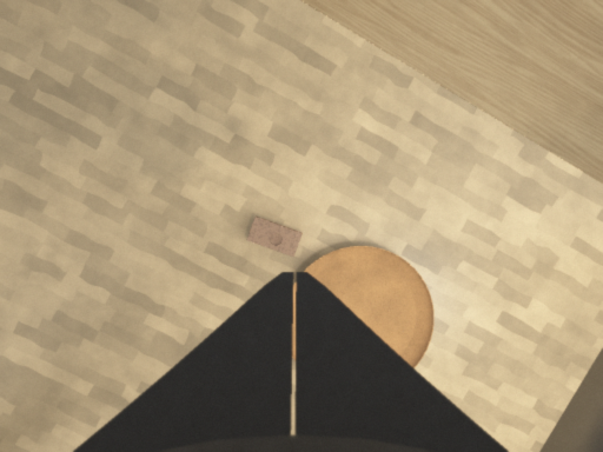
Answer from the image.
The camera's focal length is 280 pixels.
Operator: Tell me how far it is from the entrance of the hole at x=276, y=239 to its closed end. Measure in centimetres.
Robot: Approximately 0.5 cm.
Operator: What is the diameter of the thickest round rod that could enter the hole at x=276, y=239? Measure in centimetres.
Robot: Approximately 1.5 cm.
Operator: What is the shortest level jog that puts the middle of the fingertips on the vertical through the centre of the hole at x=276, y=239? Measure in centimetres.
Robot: Approximately 1.9 cm.
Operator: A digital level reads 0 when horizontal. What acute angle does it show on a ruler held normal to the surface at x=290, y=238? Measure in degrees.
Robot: Approximately 89 degrees.
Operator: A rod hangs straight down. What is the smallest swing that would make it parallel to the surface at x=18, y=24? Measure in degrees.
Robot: Approximately 90 degrees.
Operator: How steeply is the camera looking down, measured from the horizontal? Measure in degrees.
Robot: Approximately 85 degrees.
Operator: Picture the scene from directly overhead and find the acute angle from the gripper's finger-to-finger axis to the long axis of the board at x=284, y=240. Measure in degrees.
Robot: Approximately 19 degrees.
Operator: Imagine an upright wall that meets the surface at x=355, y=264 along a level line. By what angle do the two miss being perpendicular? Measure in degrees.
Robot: Approximately 1 degree.
